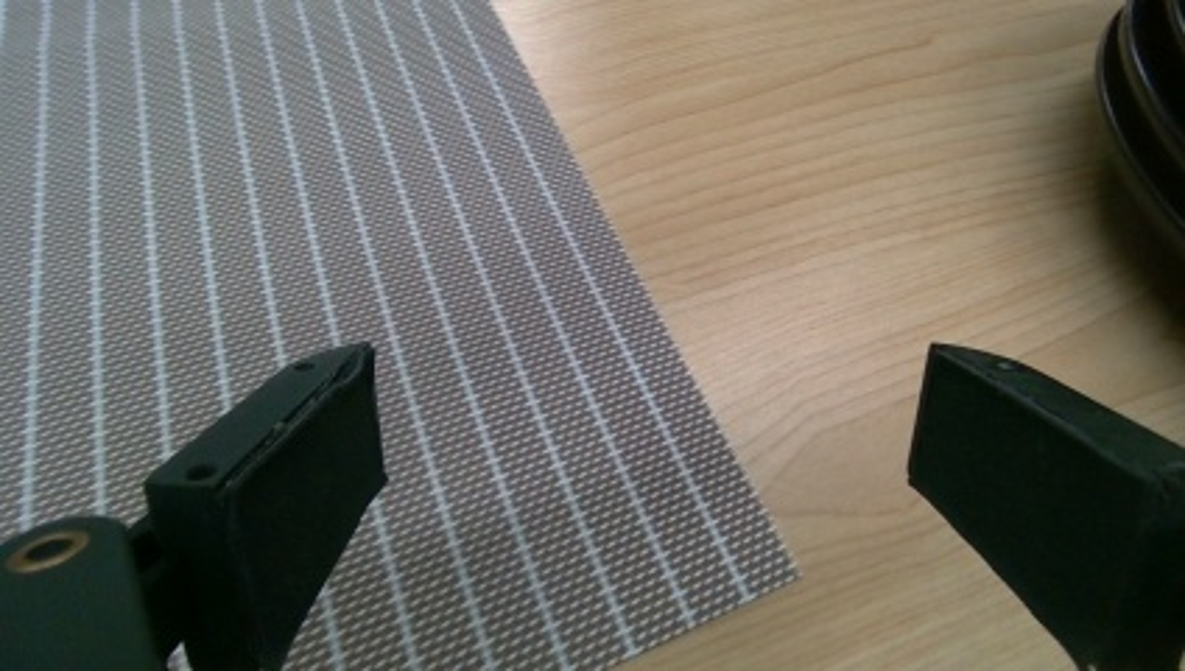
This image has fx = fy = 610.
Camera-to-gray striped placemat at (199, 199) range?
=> Roughly 6.4 inches
